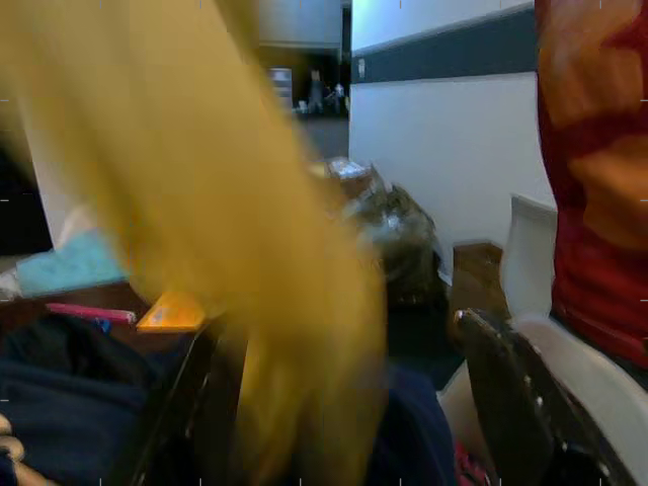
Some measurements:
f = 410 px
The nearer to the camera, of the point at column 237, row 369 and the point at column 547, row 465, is the point at column 547, row 465.
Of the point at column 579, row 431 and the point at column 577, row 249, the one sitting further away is the point at column 577, row 249.
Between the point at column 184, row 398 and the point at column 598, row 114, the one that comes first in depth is the point at column 184, row 398.
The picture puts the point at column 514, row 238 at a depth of 97 cm.
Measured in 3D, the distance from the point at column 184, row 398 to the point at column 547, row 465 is 6 cm.
